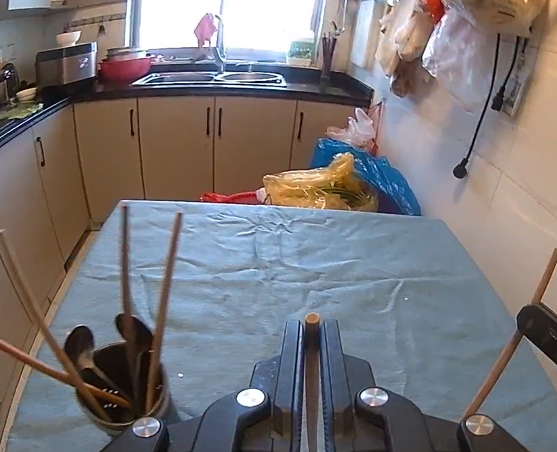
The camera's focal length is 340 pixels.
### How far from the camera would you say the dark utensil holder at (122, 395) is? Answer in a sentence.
Its depth is about 25.3 cm.

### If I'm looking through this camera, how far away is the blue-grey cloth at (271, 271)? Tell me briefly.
Somewhere near 51.5 cm.

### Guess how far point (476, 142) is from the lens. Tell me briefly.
71.3 cm, roughly.

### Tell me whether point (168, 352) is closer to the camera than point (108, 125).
yes

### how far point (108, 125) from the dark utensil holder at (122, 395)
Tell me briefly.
~150.2 cm

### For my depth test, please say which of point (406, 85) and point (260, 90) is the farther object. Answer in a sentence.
That would be point (260, 90).

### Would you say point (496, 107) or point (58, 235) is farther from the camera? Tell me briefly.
point (58, 235)

